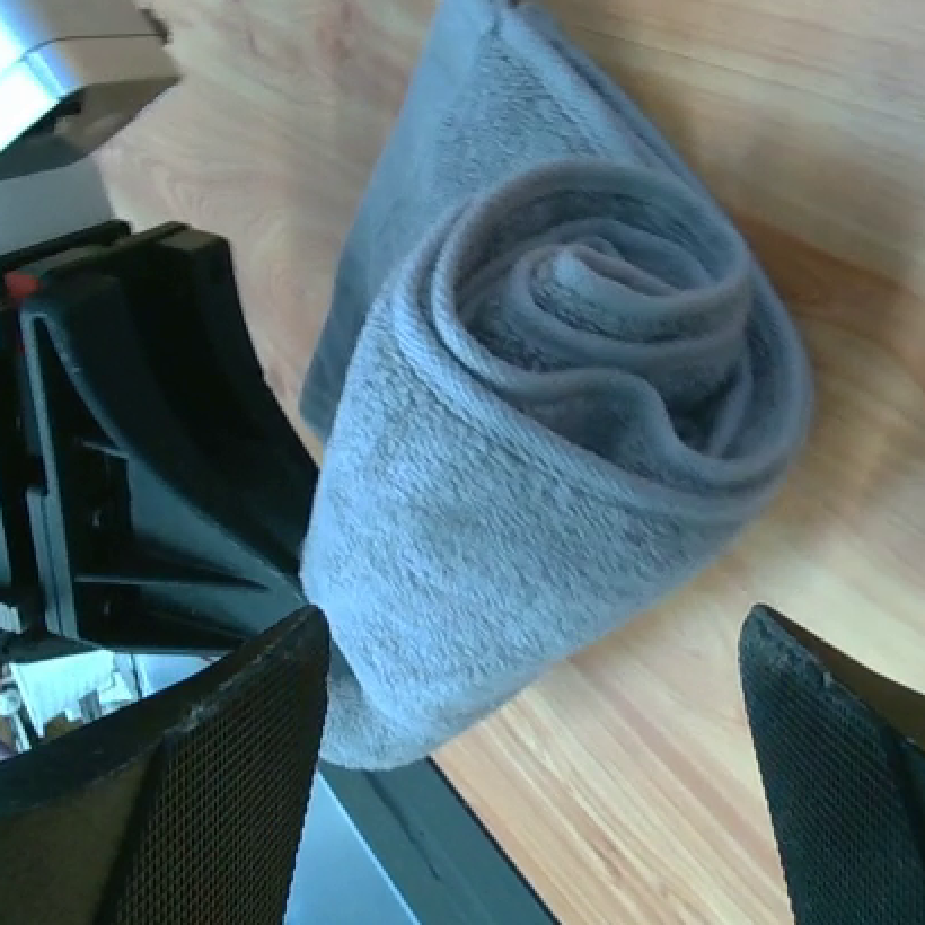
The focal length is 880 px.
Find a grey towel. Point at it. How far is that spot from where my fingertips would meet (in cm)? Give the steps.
Where the fingertips would meet: pixel (536, 634), depth ≈ 14.9 cm
Grey towel: pixel (576, 362), depth ≈ 15.4 cm
Forward = object depth − fingertip depth = 15.4 − 14.9 = 0.5 cm
Right of the fingertips ≈ 0.7 cm
Down from the fingertips ≈ -4.7 cm
Straight-line distance = √(forward² + right² + down²) = √(0.5² + 0.7² + (-4.7)²) = 4.8 cm
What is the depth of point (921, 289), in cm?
15.2
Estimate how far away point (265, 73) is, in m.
0.327
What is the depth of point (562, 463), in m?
0.152
